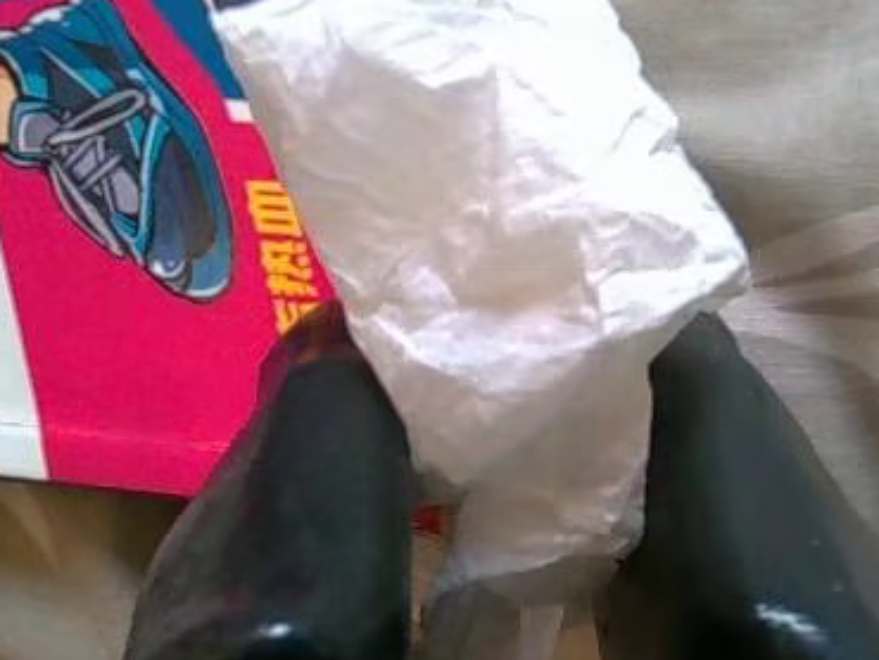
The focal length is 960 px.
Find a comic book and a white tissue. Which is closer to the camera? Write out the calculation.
Comic book: at (15, 250), depth ≈ 11.8 cm
White tissue: at (516, 231), depth ≈ 6.7 cm
Comparison: 6.7 < 11.8
Closer: white tissue
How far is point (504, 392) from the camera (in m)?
0.067
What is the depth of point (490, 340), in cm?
6.8
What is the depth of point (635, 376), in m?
0.068
